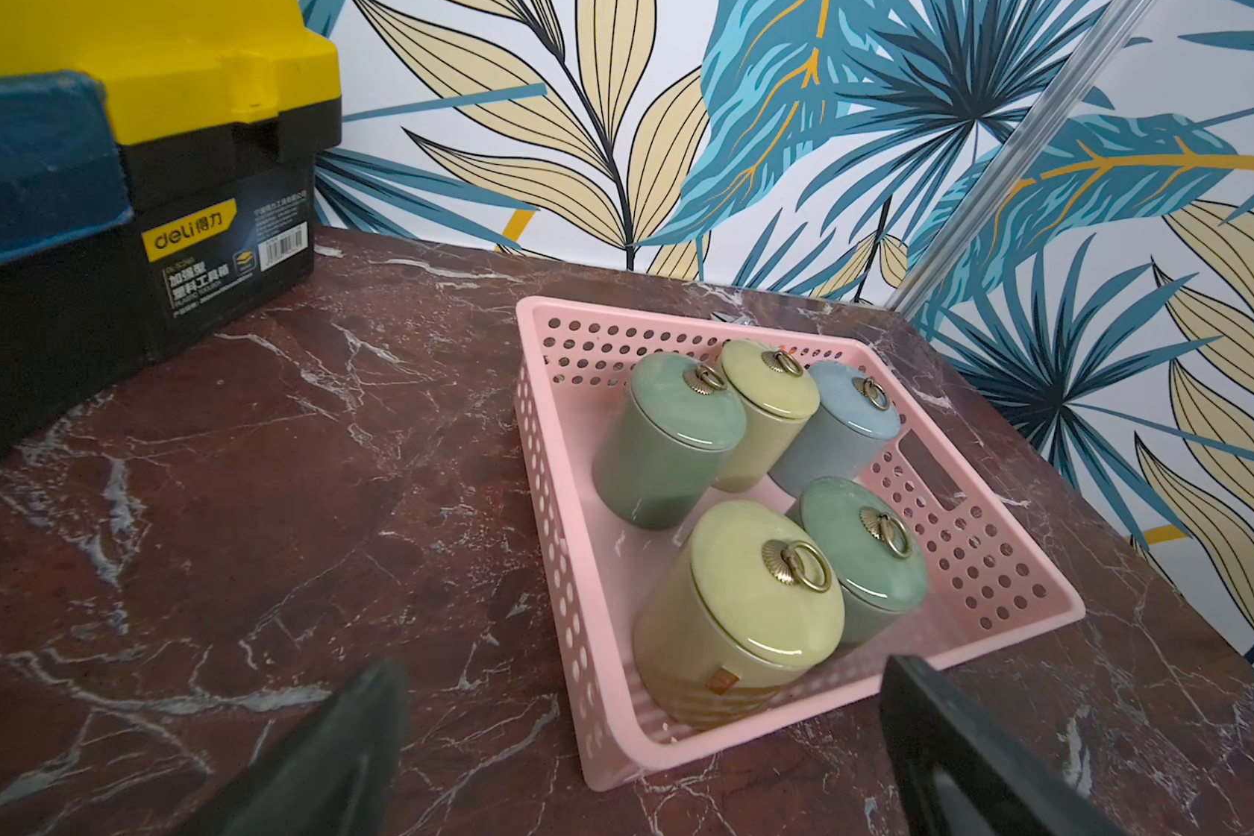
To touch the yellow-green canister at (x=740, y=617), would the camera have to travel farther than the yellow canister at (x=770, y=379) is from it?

no

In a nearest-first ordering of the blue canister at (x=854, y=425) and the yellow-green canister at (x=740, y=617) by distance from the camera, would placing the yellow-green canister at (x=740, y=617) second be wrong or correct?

wrong

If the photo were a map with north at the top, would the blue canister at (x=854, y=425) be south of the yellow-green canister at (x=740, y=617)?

no

